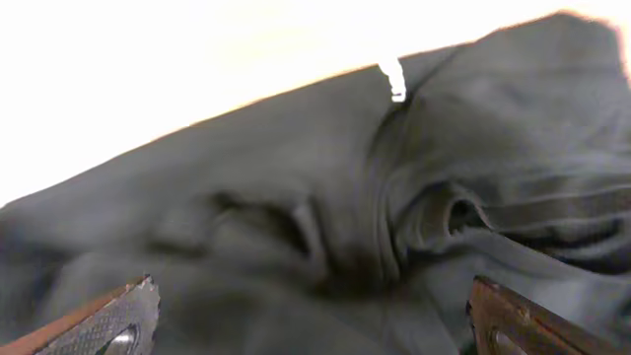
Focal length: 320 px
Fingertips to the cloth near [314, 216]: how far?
Approximately 0.071 m

